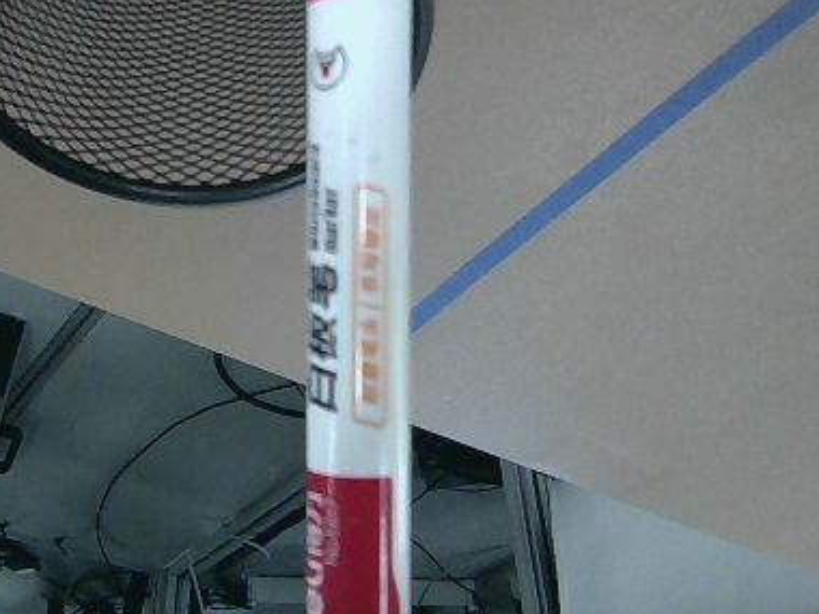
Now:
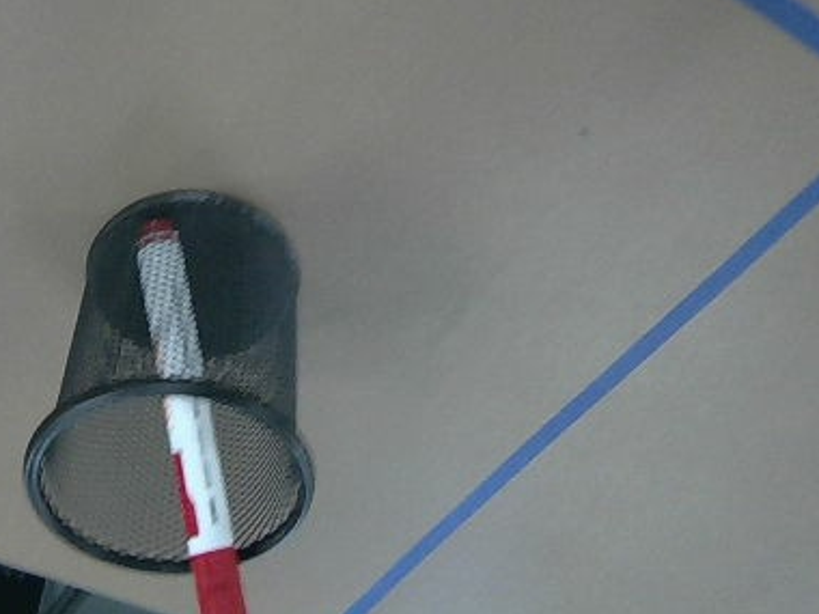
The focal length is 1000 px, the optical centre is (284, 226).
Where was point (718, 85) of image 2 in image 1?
out of view
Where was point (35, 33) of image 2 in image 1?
out of view
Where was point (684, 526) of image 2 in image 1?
out of view
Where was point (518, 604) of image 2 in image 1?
[606, 335]
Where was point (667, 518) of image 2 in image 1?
out of view
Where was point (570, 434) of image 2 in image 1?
[743, 84]
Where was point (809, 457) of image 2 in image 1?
out of view
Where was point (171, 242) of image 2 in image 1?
out of view
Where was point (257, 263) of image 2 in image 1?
out of view
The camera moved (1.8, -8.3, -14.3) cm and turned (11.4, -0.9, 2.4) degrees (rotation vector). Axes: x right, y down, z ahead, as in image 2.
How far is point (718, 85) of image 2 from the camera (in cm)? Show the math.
Match in image 1: out of view, so can't triangulate
Depth by eye ~ 34.0 cm
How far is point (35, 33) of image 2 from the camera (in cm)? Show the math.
Match in image 1: out of view, so can't triangulate
Depth by eye ~ 32.8 cm
